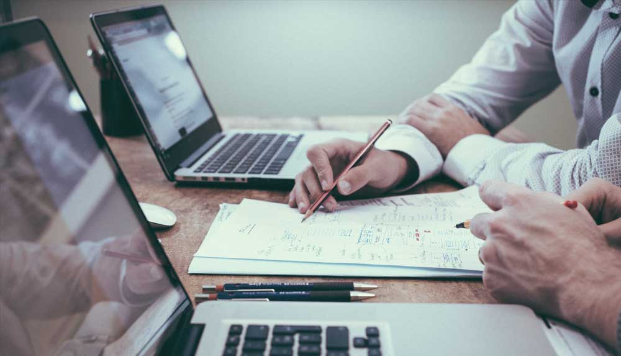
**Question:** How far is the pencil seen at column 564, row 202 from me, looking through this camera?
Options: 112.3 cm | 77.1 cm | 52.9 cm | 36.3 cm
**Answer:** 52.9 cm

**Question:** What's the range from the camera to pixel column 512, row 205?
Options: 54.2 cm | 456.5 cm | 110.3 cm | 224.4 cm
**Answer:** 54.2 cm

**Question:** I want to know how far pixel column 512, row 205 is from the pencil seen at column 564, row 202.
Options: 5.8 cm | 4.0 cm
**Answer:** 4.0 cm

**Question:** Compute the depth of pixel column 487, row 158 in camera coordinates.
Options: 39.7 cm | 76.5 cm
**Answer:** 76.5 cm

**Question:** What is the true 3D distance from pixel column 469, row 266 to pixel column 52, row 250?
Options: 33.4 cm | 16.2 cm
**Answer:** 33.4 cm

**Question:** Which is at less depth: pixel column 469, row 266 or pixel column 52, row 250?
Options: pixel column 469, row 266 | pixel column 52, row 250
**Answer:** pixel column 52, row 250

